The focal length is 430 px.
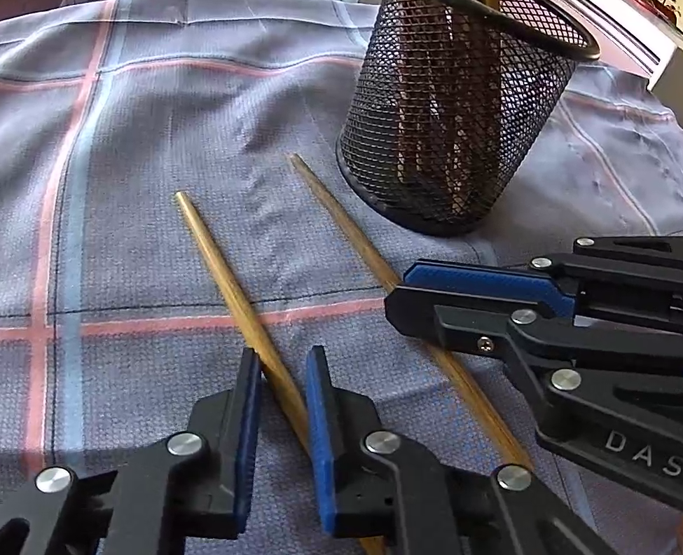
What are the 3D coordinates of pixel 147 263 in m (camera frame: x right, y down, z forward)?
(-0.066, -0.004, 0.136)

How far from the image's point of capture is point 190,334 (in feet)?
0.422

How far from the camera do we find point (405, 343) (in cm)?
14.8

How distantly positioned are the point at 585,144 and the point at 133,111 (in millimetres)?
298

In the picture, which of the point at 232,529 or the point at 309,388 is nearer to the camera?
the point at 232,529

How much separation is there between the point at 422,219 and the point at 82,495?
15.4cm

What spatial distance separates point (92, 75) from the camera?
0.184m

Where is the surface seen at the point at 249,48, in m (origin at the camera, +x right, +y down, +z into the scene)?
(-0.052, -0.136, 0.226)

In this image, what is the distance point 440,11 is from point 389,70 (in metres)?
0.035

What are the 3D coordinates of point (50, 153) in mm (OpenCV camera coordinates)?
(-123, -52, 148)

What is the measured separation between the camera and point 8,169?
0.137 meters

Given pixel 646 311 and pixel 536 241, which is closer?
pixel 646 311

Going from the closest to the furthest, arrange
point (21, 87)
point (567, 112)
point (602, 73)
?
point (21, 87), point (567, 112), point (602, 73)

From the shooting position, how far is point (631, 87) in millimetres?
397

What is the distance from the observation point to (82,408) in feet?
0.345

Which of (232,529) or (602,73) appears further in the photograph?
(602,73)

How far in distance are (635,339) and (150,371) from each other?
5.28 inches

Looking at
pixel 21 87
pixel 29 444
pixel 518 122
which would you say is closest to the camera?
pixel 29 444

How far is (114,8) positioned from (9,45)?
75 millimetres

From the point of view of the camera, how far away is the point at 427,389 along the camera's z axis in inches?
5.54

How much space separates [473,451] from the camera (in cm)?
13.2

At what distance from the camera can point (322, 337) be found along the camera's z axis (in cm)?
14.1

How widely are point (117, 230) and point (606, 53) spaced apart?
80.2 cm
